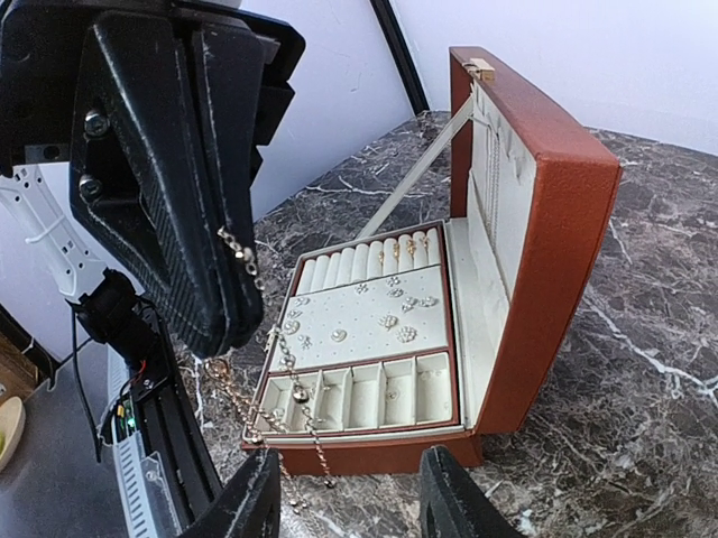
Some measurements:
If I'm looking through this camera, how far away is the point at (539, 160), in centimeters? Its depth is about 9.9 centimeters.
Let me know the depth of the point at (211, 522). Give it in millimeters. The point at (211, 522) sits about 59 millimeters away.
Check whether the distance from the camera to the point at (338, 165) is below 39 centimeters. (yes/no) No.
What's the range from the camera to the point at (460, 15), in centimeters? About 60.5 centimeters from the camera.
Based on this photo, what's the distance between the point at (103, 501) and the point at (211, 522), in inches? The distance is about 16.8 inches.
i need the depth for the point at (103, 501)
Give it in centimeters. Somewhere near 32.3 centimeters.
